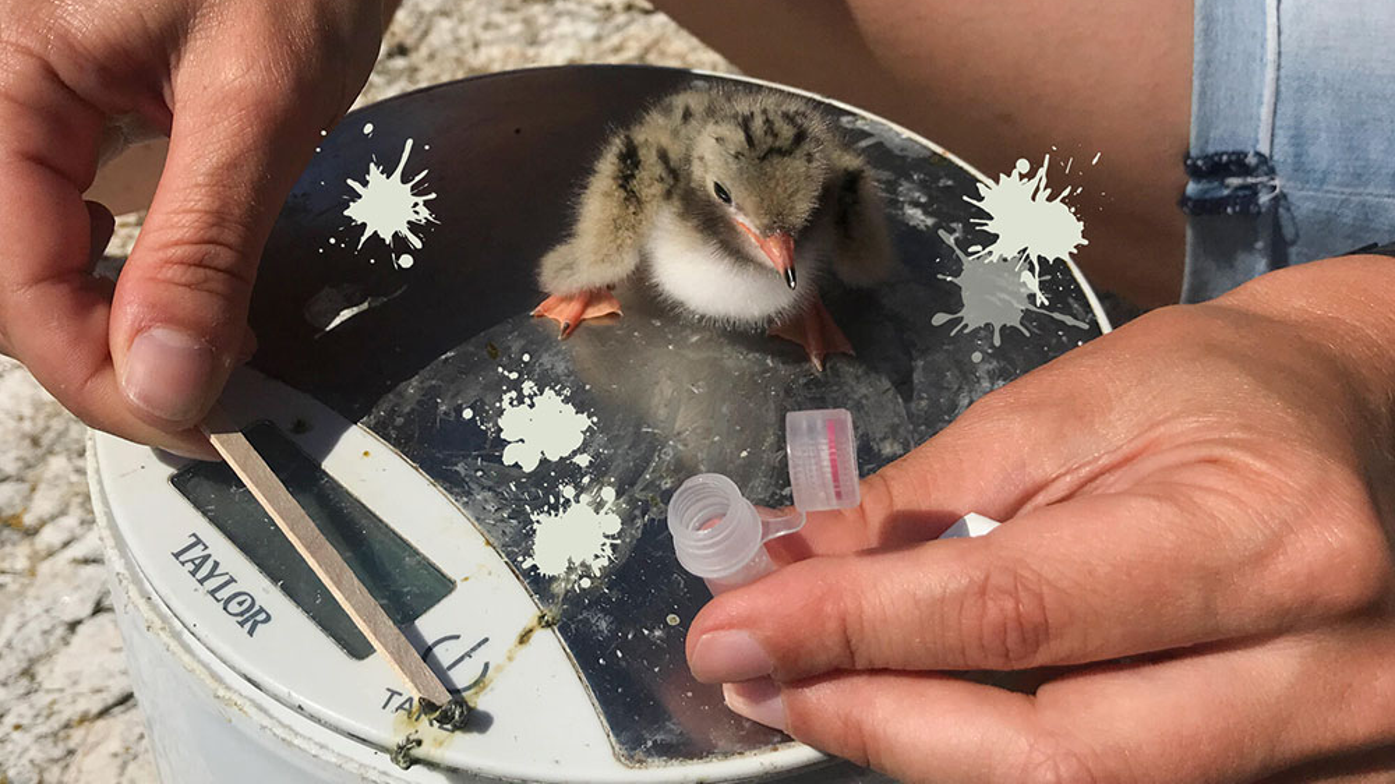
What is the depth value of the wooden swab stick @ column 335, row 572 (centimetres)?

23

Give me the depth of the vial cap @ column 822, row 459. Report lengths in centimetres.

22

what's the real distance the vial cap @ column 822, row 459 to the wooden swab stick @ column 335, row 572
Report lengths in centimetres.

7

